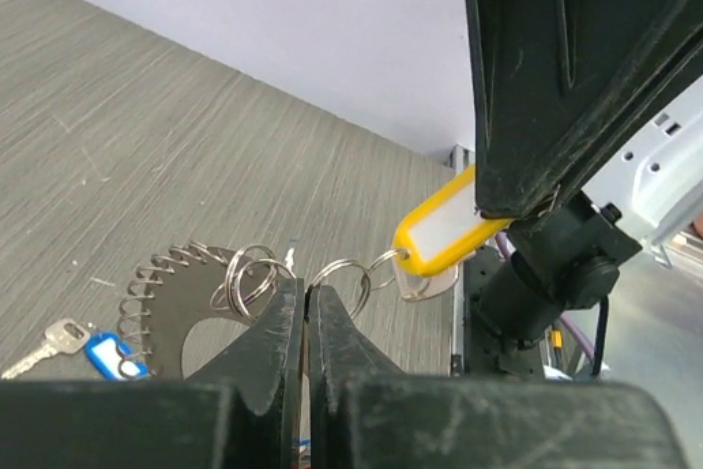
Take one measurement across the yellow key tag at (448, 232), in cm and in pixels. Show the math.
Real span ≈ 2.1 cm
Edges: (425, 202), (468, 257)
Apparent span = √((468 - 425)² + (257 - 202)²) = 70 px
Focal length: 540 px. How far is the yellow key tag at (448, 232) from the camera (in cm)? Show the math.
Distance = focal length · real span / apparent span = 540 · 2.1 / 70 = 16.2 cm
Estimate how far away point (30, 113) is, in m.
0.471
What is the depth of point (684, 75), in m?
0.136
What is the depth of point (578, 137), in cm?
13.0
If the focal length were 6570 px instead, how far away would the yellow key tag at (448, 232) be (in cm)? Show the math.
Distance = focal length · real span / apparent span = 6570 · 2.1 / 70 = 197.1 cm
